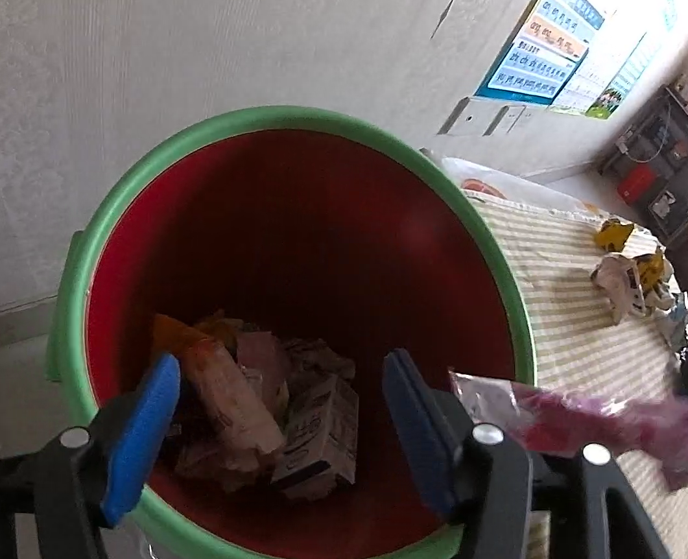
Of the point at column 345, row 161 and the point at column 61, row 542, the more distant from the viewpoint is the point at column 345, row 161.
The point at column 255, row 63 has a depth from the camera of 35.0 cm.
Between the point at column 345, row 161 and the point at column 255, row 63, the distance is 19.5 cm.
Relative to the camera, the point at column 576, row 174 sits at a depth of 175.7 cm.
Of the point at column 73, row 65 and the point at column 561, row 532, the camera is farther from the point at column 73, row 65.
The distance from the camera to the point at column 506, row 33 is 51.4 cm.
